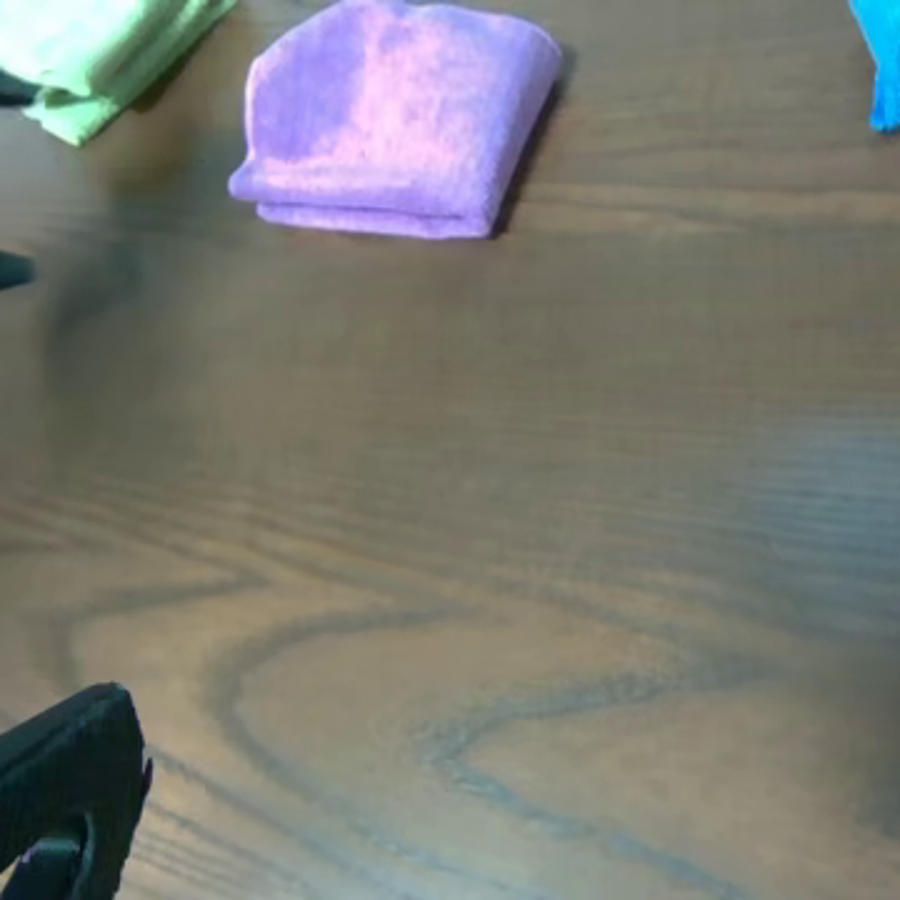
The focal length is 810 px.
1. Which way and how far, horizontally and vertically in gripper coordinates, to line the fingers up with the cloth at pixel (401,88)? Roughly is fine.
You'd move 60 millimetres to the left and 66 millimetres up.
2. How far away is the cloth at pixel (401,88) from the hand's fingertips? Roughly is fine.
It's 374 millimetres.
